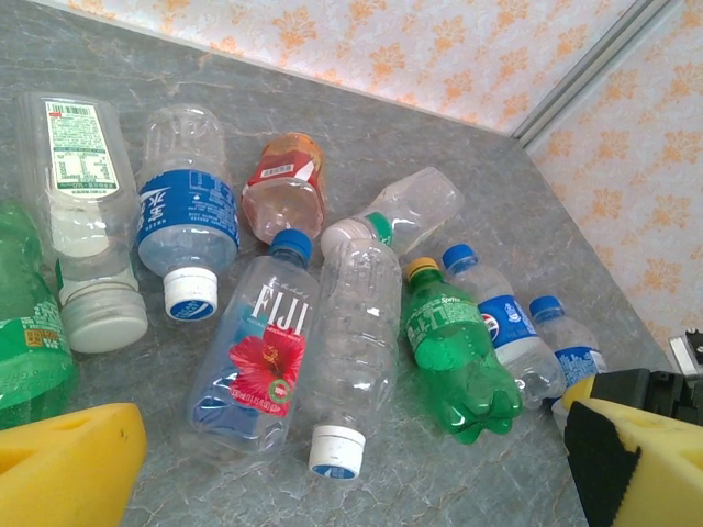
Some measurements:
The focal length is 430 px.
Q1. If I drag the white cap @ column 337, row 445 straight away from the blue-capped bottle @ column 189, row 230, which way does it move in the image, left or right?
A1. right

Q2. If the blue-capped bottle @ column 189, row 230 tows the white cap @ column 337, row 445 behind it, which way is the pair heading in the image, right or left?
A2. left

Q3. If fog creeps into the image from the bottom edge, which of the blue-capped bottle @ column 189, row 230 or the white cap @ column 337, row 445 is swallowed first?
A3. the white cap

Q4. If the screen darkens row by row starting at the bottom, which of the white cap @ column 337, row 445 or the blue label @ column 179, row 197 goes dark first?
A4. the white cap

